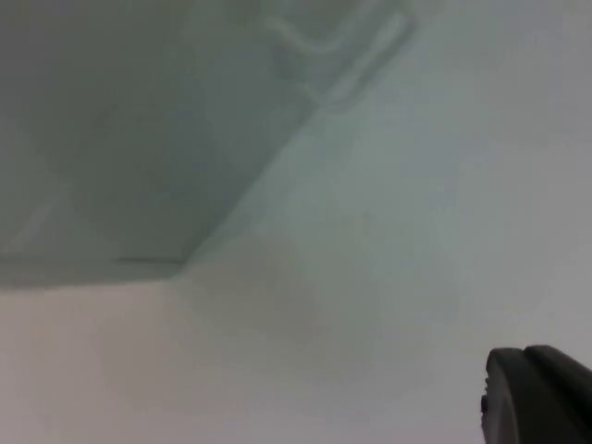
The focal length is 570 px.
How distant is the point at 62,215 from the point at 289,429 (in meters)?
0.203

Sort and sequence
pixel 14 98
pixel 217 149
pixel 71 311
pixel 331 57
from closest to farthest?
pixel 14 98
pixel 217 149
pixel 331 57
pixel 71 311

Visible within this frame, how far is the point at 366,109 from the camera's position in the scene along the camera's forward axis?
34.1 centimetres

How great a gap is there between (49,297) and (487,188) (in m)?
0.278

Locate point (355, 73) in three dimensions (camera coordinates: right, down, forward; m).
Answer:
(0.034, -0.096, 0.344)

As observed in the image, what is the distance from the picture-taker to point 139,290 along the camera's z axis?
0.356 meters

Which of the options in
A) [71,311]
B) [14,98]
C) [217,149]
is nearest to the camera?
[14,98]

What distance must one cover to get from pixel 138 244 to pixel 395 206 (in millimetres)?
150

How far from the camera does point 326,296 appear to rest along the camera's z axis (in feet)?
1.109

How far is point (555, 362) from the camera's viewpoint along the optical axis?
0.110 metres

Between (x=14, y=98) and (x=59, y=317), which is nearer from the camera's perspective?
(x=14, y=98)

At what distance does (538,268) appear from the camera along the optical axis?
1.056ft

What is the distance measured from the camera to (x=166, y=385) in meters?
0.349

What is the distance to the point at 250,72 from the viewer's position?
23.1cm

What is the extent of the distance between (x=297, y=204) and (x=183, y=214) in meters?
0.081

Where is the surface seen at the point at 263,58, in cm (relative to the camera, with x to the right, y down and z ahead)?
(-1.5, -7.1, 23.2)

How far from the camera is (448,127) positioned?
1.095ft

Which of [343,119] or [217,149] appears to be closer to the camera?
[217,149]

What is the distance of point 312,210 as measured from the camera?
13.49 inches

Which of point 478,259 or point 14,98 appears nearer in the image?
point 14,98

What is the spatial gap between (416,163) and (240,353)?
0.155 metres

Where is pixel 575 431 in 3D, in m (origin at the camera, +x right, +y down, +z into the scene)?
(0.040, 0.029, 0.084)

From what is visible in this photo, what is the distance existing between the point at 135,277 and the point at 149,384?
3.50 inches
